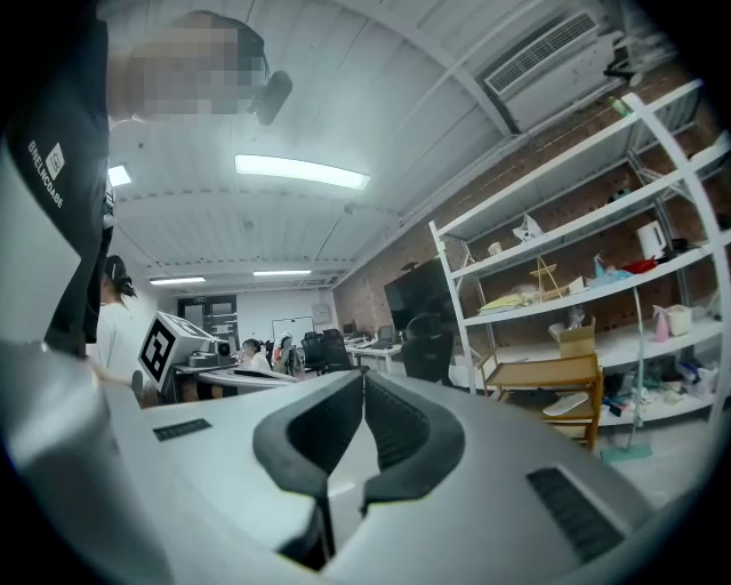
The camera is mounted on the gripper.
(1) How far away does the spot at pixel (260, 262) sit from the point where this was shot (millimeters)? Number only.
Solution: 3409
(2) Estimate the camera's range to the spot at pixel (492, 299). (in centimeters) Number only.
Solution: 159.7
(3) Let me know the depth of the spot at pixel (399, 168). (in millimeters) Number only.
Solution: 1826
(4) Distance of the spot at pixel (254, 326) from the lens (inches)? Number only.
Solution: 165.3
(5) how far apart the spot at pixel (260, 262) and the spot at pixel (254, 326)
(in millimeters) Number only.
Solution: 1964
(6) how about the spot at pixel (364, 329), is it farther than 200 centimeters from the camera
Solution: Yes.
